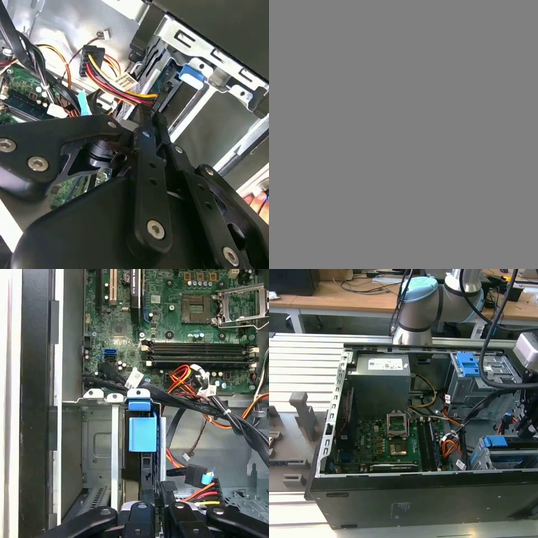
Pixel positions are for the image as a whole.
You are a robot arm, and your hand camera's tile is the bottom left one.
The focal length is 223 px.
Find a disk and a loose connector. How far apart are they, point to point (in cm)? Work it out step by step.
Disk: pixel (140, 436), depth ~ 16.9 cm
Loose connector: pixel (194, 477), depth ~ 15.5 cm
Offset across the image ~ 4.6 cm
Depth offset = 16.9 - 15.5 = 1.4 cm
Straight-line distance = sqrt(offset across the image**2 + depth offset**2) = sqrt(4.6**2 + 1.4**2) = 4.8 cm
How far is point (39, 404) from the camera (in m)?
0.152
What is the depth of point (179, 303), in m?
0.315
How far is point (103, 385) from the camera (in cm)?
25.7
